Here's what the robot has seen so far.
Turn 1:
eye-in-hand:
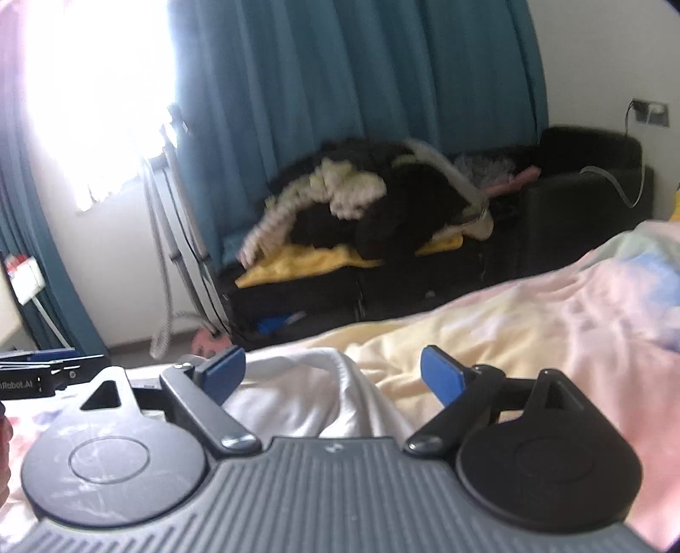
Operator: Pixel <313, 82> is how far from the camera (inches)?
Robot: 42.5 inches
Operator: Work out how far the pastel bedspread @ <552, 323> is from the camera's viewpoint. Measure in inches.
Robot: 9.1 inches
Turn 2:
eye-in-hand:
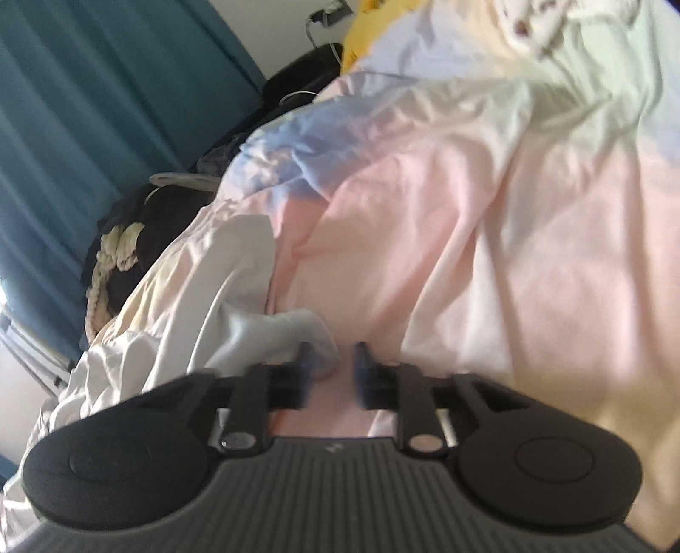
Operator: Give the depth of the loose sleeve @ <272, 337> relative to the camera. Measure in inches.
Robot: 5.6 inches
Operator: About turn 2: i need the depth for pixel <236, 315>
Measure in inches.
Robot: 6.0 inches
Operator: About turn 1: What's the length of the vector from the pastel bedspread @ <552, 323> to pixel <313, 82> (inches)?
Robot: 47.1 inches
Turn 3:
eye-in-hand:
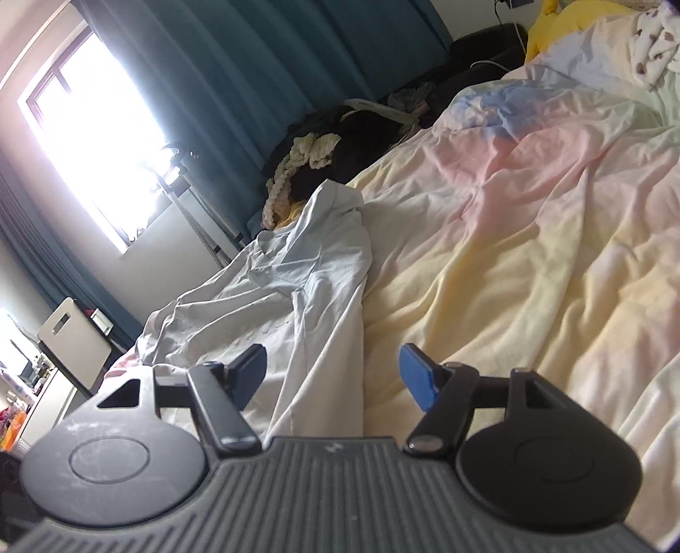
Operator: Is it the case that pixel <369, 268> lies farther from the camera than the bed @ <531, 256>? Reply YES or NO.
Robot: YES
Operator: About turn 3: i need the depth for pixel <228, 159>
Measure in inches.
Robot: 58.5 inches
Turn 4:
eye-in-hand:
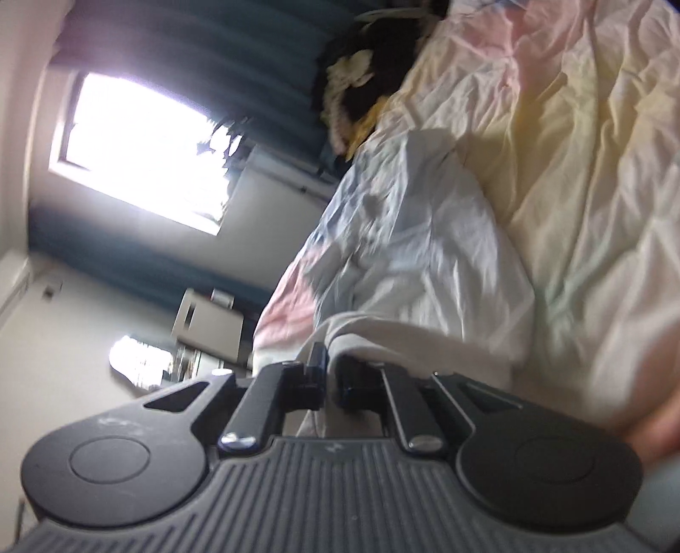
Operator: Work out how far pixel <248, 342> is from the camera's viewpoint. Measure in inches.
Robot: 62.2 inches
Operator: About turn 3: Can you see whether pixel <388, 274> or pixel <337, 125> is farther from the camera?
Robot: pixel <337, 125>
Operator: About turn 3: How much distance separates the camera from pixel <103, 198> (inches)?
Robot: 59.7 inches
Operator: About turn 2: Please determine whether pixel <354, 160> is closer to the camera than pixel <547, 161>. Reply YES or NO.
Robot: NO
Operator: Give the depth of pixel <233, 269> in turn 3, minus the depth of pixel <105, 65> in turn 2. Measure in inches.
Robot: -12.3 inches
